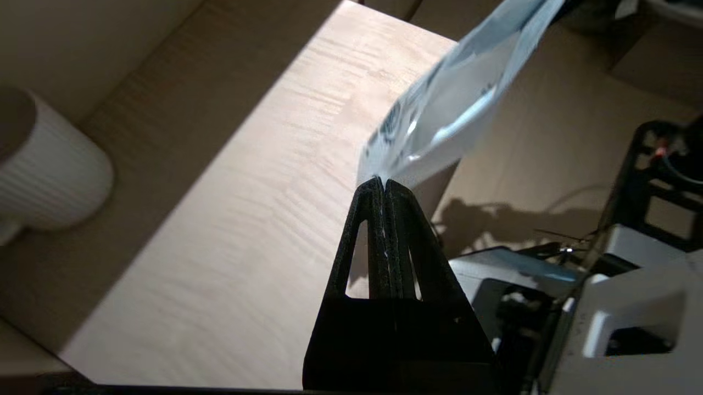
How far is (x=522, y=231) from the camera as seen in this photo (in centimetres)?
113.0

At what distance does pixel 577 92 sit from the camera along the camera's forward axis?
1.32m

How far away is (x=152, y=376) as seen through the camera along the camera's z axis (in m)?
0.27

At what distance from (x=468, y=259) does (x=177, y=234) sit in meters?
0.67

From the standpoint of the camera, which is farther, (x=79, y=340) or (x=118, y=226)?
(x=118, y=226)

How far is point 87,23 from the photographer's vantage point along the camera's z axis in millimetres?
331

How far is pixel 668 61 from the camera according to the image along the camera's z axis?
1197 mm

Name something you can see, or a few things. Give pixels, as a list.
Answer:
- bag (456, 105)

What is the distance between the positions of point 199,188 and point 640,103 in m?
1.60

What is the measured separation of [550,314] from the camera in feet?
1.96

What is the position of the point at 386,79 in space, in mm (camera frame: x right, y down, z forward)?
(39, -136, 388)

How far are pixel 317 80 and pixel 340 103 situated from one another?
0.04 meters

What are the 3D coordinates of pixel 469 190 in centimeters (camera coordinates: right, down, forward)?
(39.0, -4.5, 117.3)

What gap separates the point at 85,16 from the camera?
0.33m

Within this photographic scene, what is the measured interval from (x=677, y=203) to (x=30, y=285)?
802 mm

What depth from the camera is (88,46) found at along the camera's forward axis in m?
0.34

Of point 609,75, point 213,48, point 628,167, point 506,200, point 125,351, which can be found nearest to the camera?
point 125,351

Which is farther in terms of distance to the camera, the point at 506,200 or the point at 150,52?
the point at 506,200
